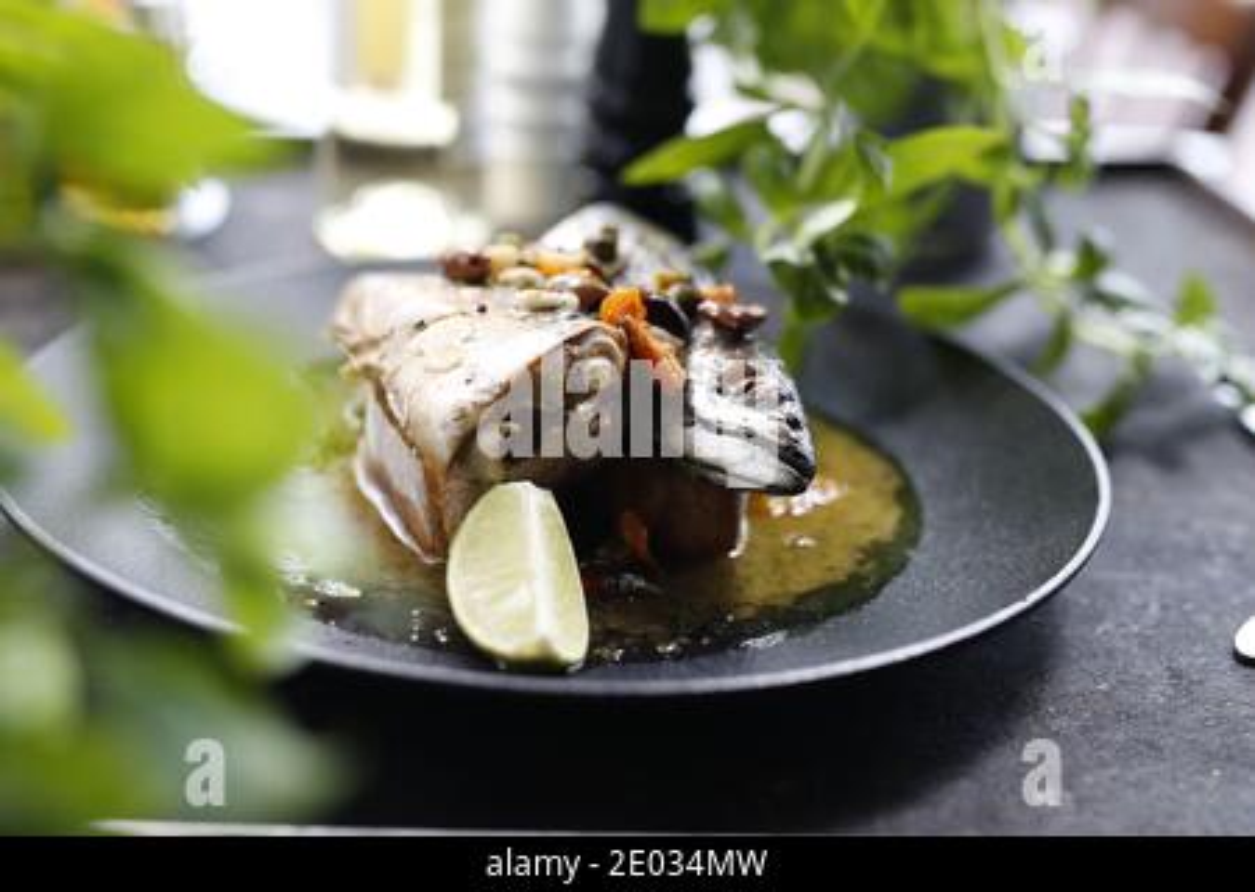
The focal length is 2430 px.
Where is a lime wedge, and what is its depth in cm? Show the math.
Pixel: (520, 578)
Opposite edges: (495, 489), (542, 662)
Size in pixels = √((542 − 495)² + (662 − 489)²) = 179 px
Physical size ≈ 4.4 cm
Depth = focal length × physical size ÷ size in pixels = 2430 × 4.4 ÷ 179 = 59.7 cm
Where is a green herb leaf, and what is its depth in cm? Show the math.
Pixel: (693, 154)
Opposite edges: (623, 179), (765, 126)
Size in pixels = √((765 − 623)² + (179 − 126)²) = 152 px
Physical size ≈ 4.7 cm
Depth = focal length × physical size ÷ size in pixels = 2430 × 4.7 ÷ 152 = 75.1 cm
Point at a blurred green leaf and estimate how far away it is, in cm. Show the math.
Pixel: (188, 386)
Opposite edges: (87, 243), (263, 489)
Size in pixels = √((263 − 87)² + (489 − 243)²) = 302 px
Physical size ≈ 4.6 cm
Depth = focal length × physical size ÷ size in pixels = 2430 × 4.6 ÷ 302 = 37.0 cm
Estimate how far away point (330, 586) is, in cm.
63.1
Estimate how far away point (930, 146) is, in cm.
73.9
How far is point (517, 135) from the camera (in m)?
0.917
